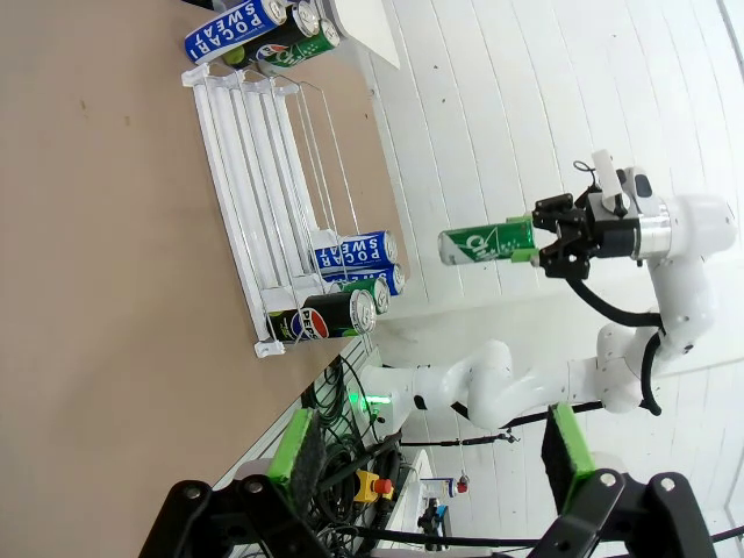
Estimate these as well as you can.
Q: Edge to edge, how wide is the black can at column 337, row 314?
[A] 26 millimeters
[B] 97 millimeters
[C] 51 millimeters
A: [C]
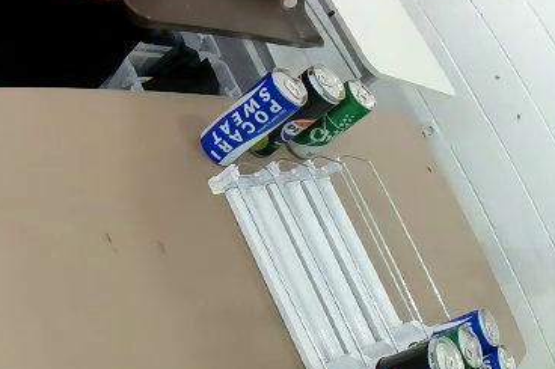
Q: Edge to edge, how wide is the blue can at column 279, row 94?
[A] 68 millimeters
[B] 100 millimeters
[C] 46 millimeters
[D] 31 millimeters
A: [C]
